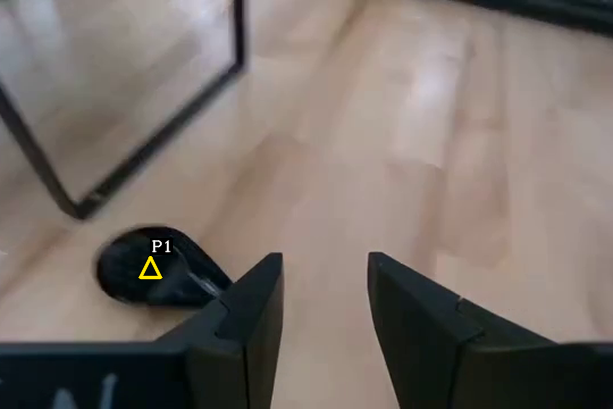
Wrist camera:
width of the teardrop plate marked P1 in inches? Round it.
3
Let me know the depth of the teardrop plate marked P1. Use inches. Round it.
8
